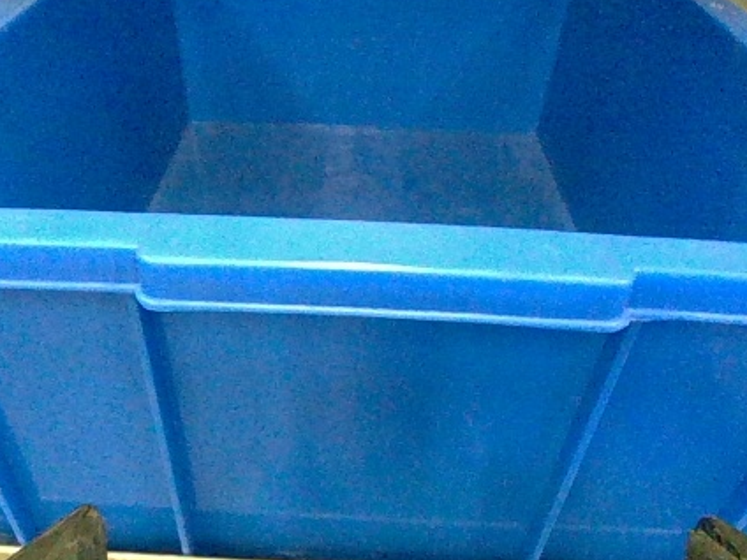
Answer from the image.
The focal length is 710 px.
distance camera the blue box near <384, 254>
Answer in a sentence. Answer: It's 16 centimeters away.
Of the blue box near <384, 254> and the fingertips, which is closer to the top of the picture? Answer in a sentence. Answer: The blue box near <384, 254> is closer to the top edge than the fingertips.
